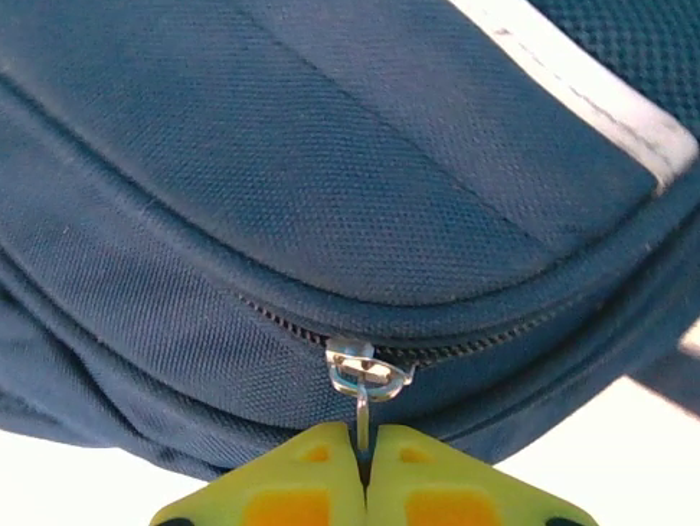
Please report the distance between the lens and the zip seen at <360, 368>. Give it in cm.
9.3 centimetres.

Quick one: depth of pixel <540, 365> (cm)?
10.9 centimetres.

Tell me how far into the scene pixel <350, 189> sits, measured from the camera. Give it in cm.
9.6 centimetres.

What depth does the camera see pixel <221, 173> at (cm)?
9.8 centimetres.

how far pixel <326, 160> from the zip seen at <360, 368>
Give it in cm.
3.5 centimetres.

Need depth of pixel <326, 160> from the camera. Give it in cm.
9.6 centimetres.

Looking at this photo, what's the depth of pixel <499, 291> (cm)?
9.2 centimetres.

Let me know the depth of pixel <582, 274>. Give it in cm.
9.0 centimetres.

